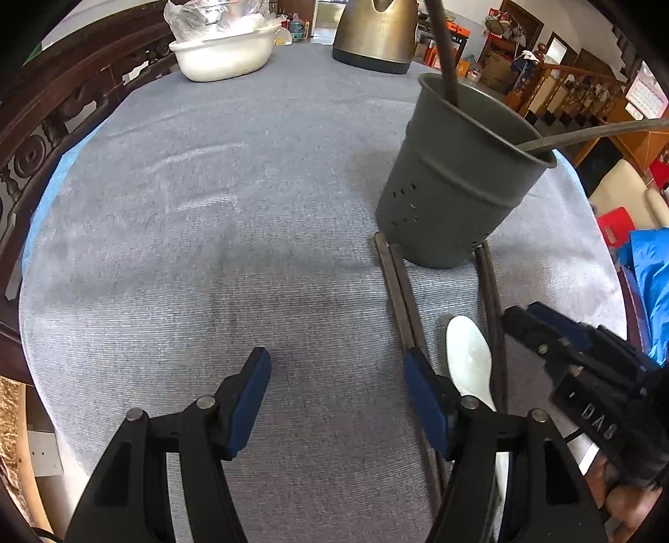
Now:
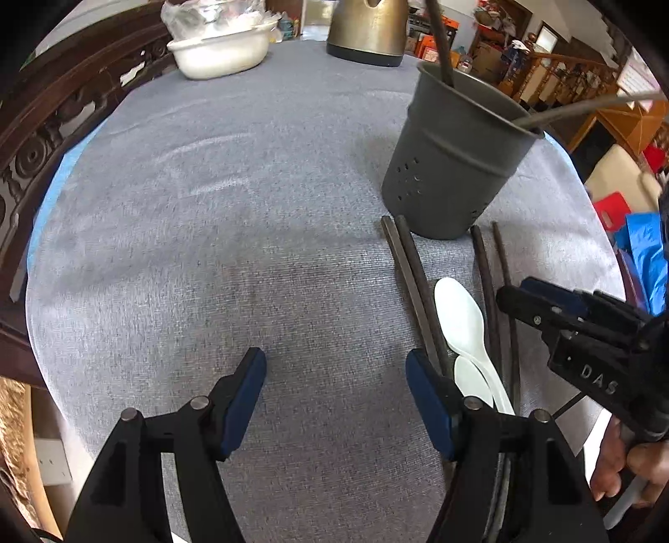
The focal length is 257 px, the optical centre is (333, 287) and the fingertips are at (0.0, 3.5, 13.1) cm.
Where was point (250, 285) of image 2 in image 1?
[230, 314]
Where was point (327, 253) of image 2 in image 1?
[310, 282]
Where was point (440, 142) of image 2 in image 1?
[439, 169]
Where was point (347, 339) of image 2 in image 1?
[328, 374]
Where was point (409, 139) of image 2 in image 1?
[406, 163]
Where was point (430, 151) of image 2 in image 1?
[428, 178]
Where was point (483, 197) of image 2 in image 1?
[483, 228]
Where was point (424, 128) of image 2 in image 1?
[422, 152]
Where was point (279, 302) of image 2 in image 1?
[259, 331]
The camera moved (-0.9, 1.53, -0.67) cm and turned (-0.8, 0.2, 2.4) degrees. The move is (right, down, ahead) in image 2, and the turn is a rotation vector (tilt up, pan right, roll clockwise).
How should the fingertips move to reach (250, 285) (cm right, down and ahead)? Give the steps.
In image 1: (230, 314)
Lens distortion: small
Without the rotation = (230, 314) rotated by (0.8, -0.2, -2.4) degrees = (230, 315)
Disparity in y = 315 - 285 = 30 px
Pixels from centre = 315 - 287 = 28 px
Depth = (focal length × move down - pixels from centre × move ahead) / disparity = (257 × 1.53 - 28 × (-0.67)) / 30 = (393.21 - (-18.76)) / 30 = 411.97 / 30 = 13.7 cm
Right of the camera ≈ -4.6 cm
Down from the camera ≈ -0.1 cm
Offset = (right, down, depth) - fingertips = (-4.6, -0.1, 13.7) - (0.0, 3.5, 13.1) = (-4.6, -3.6, 0.6) cm
Is that point where the fingertips would close? no
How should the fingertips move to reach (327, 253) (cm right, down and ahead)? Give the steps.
In image 1: (310, 282)
Lens distortion: small
Without the rotation = (310, 282) rotated by (0.8, -0.2, -2.4) degrees = (309, 279)
Disparity in y = 279 - 253 = 26 px
Pixels from centre = 279 - 287 = -8 px
Depth = (focal length × move down - pixels from centre × move ahead) / disparity = (257 × 1.53 - (-8) × (-0.67)) / 26 = (393.21 - 5.36) / 26 = 387.85 / 26 = 14.9 cm
Right of the camera = (x - centre x) × depth / focal length = (327 - 333) × 14.9 / 257 = -0.3 cm
Down from the camera = (y - centre y) × depth / focal length = (253 - 287) × 14.9 / 257 = -2.0 cm
Offset = (right, down, depth) - fingertips = (-0.3, -2.0, 14.9) - (0.0, 3.5, 13.1) = (-0.3, -5.5, 1.8) cm
Is that point where the fingertips would close? no
